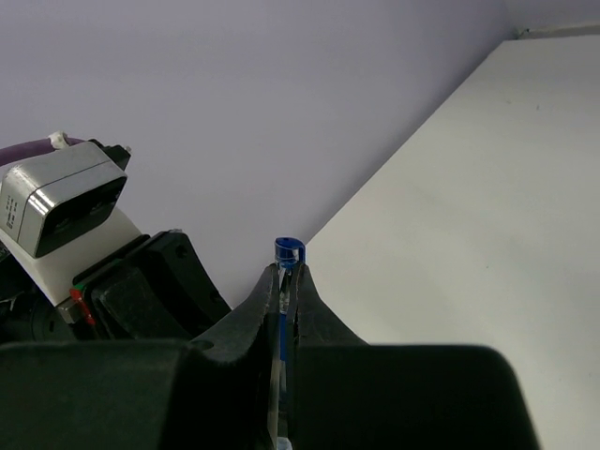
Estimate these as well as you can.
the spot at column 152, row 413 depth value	30 millimetres
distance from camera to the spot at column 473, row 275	406 millimetres
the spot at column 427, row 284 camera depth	440 millimetres
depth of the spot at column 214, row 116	563 millimetres
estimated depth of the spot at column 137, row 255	187 millimetres
